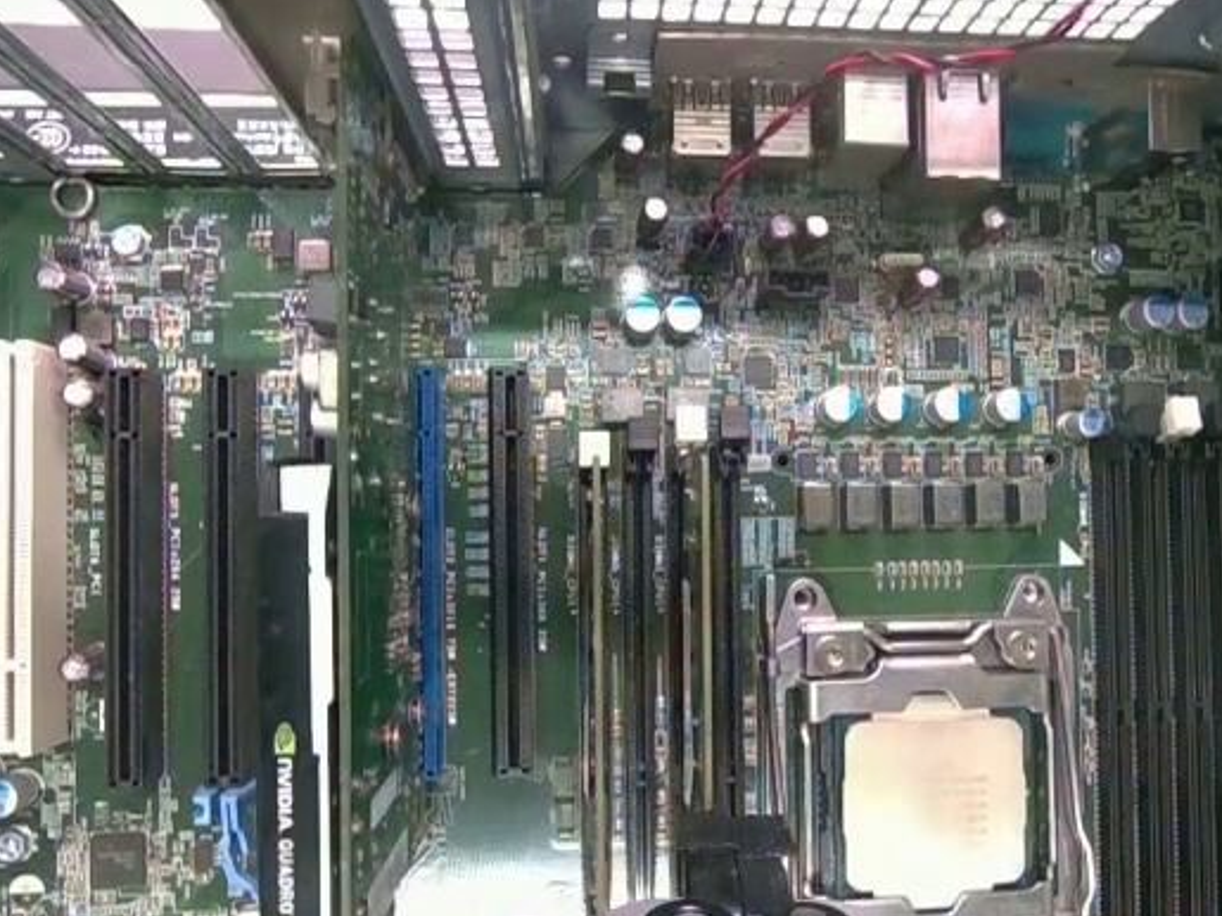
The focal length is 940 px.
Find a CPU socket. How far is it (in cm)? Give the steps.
Location: (943, 805)
Edge pixels: (775, 765), (1074, 756)
Size in pixels = √((1074 − 775)² + (765 − 756)²) = 299 px
True size ≈ 7.3 cm
Distance = focal length × true size / size in pixels = 940 × 7.3 / 299 = 22.9 cm
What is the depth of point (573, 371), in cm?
21.8
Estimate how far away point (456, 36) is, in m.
0.149
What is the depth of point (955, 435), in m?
0.226
